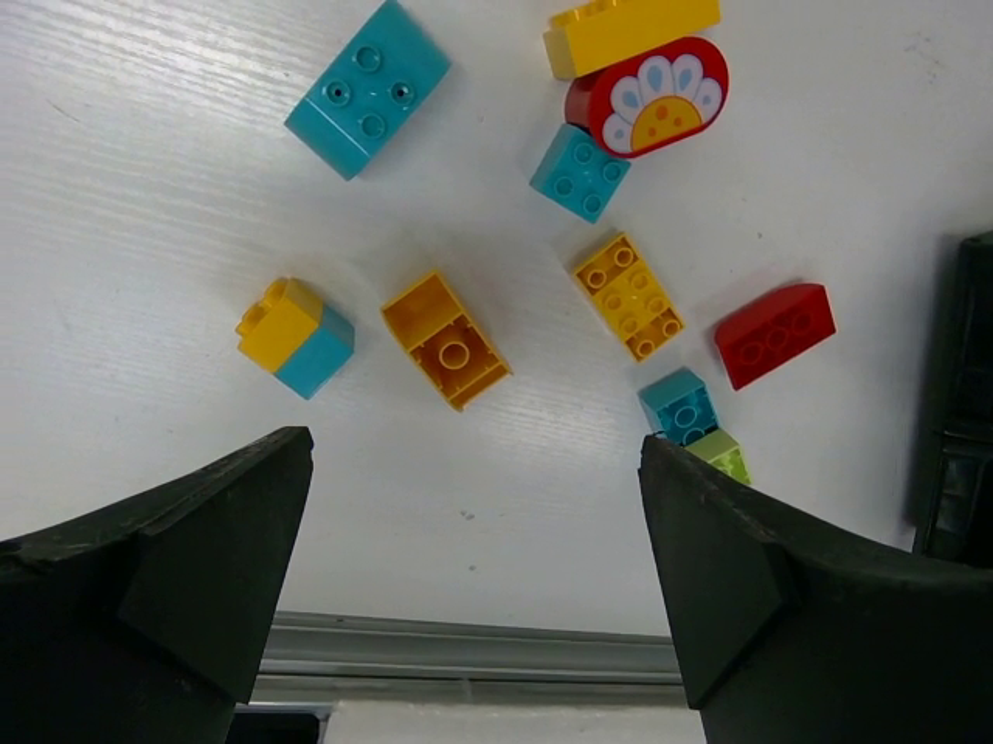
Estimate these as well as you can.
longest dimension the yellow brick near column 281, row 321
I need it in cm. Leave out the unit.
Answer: 3.9
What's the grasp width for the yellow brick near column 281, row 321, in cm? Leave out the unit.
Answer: 2.5
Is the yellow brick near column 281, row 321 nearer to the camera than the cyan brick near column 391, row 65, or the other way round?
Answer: cyan brick
